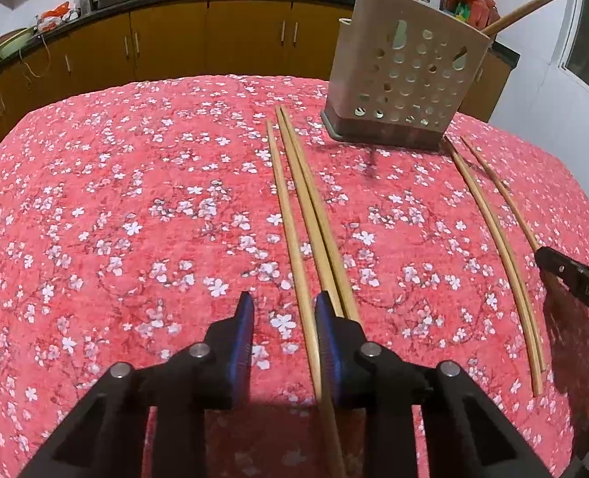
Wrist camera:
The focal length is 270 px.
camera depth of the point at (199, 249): 14.5 cm
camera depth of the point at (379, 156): 22.5 cm
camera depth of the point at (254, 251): 15.0 cm
